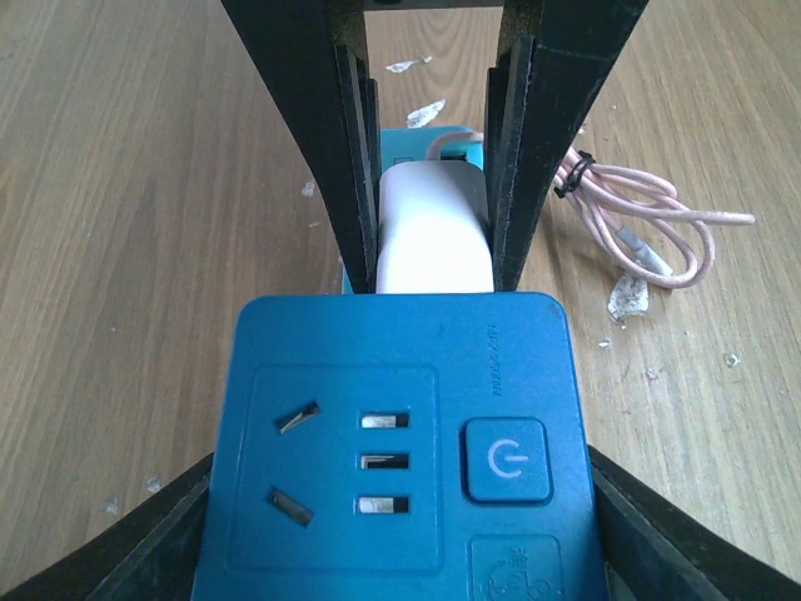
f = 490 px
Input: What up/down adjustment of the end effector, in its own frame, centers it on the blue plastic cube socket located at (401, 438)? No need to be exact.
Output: up: 0.02 meters
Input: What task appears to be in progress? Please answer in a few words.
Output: Gripping a white object
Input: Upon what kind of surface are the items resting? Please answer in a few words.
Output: A brown wood-grain surface
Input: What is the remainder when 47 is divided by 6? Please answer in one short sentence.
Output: The remainder when 47 is divided by 6 is 5.
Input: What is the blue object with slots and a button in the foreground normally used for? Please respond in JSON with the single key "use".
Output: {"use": "supplying electrical power to plugged-in devices"}
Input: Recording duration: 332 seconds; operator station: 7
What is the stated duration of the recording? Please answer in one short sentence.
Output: The stated duration of the recording is 332 seconds.
